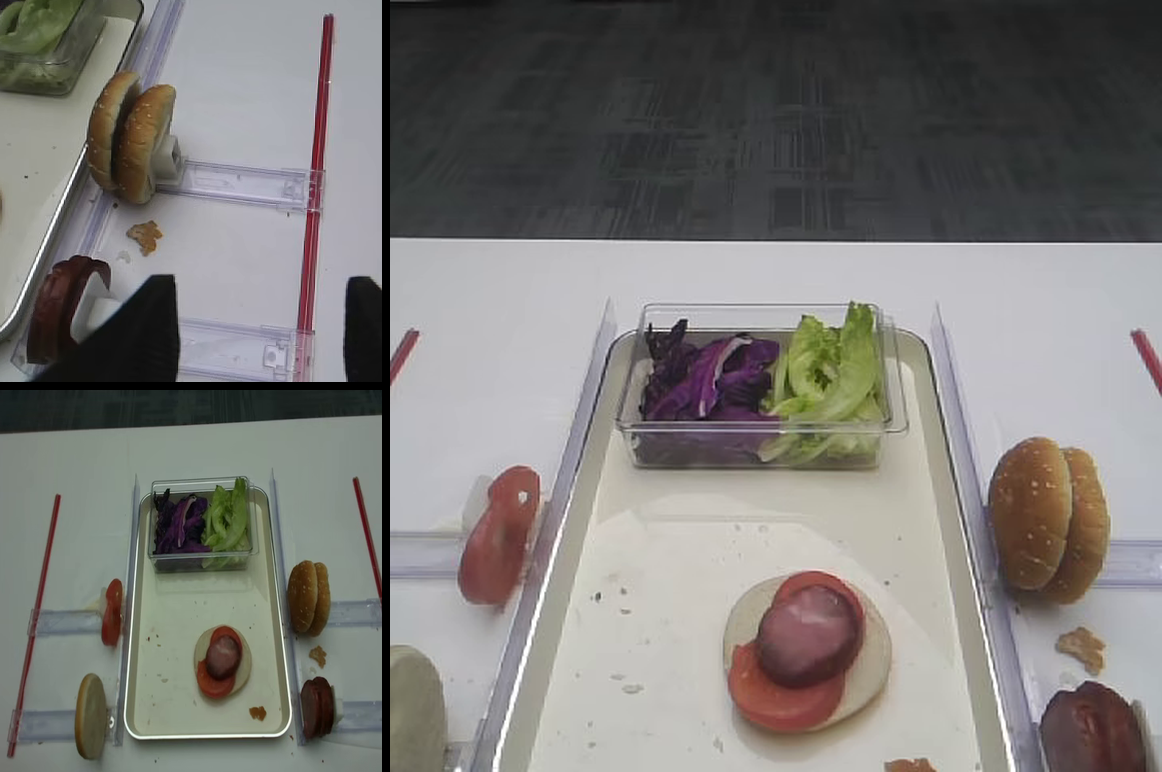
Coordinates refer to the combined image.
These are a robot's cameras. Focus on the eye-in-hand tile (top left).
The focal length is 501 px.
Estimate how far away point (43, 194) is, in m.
0.396
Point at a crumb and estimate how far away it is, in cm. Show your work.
Pixel: (145, 236)
Edge pixels: (137, 243), (158, 226)
Apparent size = sqrt((158 - 137)^2 + (243 - 226)^2) = 27 px
Physical size ≈ 2.0 cm
Distance = focal length * physical size / apparent size = 501 * 2.0 / 27 = 37.1 cm
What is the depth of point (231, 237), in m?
0.379
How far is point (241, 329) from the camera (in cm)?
33.7
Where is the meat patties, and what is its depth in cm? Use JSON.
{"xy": [63, 305], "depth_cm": 28.5}
